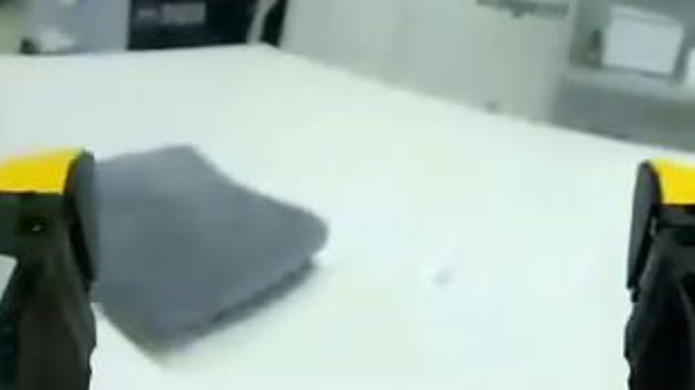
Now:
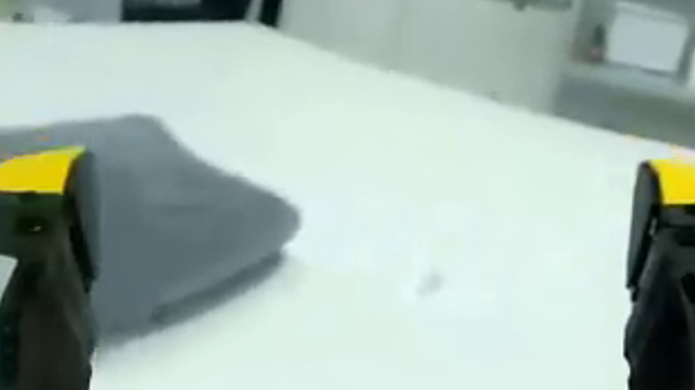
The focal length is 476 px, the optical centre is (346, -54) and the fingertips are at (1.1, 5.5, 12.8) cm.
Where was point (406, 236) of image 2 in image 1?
[418, 240]
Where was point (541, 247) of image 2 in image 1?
[546, 245]
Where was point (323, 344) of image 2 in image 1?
[345, 350]
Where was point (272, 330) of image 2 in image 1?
[297, 338]
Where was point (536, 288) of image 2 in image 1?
[544, 286]
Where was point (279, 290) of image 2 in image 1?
[302, 298]
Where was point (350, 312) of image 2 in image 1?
[369, 318]
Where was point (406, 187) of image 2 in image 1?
[415, 191]
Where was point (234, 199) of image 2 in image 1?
[269, 216]
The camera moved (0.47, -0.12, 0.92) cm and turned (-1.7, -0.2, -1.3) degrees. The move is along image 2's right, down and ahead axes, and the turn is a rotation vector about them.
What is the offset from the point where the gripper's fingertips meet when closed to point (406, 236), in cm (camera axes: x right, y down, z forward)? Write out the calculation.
Match in image 1: (418, 240)
Lens distortion: too large to triangulate
Estimated depth ≈ 28.5 cm
Right of the camera ≈ 4.2 cm
Down from the camera ≈ 20.2 cm
Offset = (right, down, depth) − fingertips = (4.2, 20.2, 28.5) − (1.1, 5.5, 12.8) = (3.1, 14.7, 15.7) cm
If I closed now, would that point be between the fingertips? no
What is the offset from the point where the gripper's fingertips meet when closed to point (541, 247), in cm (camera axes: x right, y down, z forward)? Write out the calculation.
Match in image 1: (546, 245)
Lens distortion: too large to triangulate
Estimated depth ≈ 26.5 cm
Right of the camera ≈ 13.7 cm
Down from the camera ≈ 21.2 cm
Offset = (right, down, depth) − fingertips = (13.7, 21.2, 26.5) − (1.1, 5.5, 12.8) = (12.6, 15.7, 13.7) cm
If I closed now, would that point be between the fingertips? no
